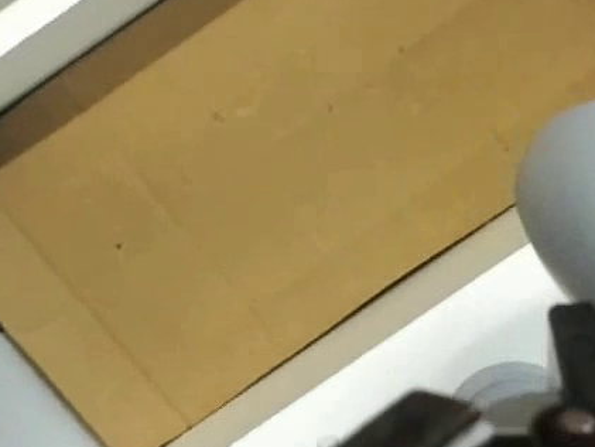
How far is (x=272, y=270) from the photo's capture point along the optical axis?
0.46 m

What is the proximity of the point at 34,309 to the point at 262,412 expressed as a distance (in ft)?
0.42

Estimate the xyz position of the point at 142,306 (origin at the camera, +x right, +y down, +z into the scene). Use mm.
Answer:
(-65, 36, 465)

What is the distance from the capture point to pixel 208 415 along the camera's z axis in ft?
1.55

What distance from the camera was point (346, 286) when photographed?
453 millimetres

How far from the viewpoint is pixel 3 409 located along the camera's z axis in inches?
17.06

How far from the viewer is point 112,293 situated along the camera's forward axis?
0.47 metres

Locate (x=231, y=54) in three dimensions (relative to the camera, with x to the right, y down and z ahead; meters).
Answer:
(-0.025, -0.069, 0.441)

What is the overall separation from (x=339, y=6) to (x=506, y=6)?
68mm

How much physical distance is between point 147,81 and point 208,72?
0.98 inches

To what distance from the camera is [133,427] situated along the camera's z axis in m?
0.48

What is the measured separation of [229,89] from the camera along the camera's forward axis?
0.44 m

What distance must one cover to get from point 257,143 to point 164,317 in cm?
8.6

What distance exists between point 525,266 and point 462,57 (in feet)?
0.40

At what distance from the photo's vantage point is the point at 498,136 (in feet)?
1.43

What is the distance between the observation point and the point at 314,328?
459 millimetres

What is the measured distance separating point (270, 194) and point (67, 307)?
100mm

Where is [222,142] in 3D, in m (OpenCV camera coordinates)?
(-0.030, -0.034, 0.447)
